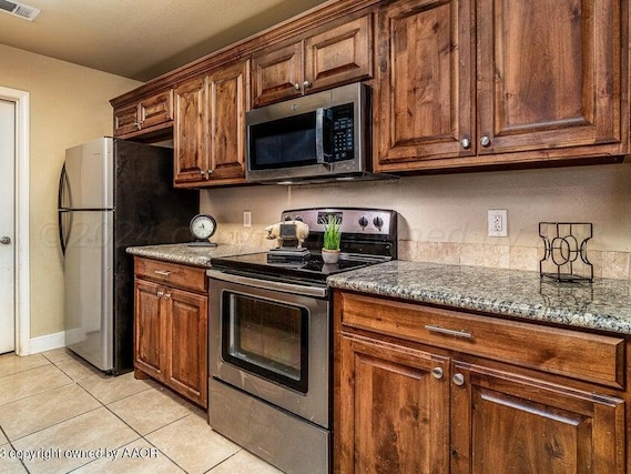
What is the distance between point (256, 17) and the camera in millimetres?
2459

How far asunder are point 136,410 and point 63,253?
162 cm

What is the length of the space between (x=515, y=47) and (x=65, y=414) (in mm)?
2856

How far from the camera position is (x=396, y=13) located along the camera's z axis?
5.37ft

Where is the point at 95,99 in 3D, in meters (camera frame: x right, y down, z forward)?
(-1.95, -1.23, 3.36)

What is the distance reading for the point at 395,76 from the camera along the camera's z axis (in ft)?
5.42

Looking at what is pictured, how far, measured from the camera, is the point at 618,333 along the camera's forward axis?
94 centimetres

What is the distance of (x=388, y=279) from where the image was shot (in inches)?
56.6

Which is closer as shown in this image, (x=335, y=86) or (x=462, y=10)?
(x=462, y=10)

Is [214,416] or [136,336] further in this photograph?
[136,336]

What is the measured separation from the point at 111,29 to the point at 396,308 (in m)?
2.70

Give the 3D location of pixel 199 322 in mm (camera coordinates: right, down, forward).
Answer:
(-643, 472, 2074)

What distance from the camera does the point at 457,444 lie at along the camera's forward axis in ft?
3.91

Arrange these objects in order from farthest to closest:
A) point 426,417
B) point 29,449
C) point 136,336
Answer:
point 136,336 > point 29,449 > point 426,417

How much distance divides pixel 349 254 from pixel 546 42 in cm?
125

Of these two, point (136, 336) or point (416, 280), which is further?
point (136, 336)

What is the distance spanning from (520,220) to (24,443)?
261 cm

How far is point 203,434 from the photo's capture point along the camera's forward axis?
1971 mm

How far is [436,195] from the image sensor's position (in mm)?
1877

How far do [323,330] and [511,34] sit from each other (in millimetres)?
1316

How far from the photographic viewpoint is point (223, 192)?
9.73 feet

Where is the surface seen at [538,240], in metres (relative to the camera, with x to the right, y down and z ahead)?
(0.96, 0.01, 1.60)

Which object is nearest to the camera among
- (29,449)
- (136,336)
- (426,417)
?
(426,417)
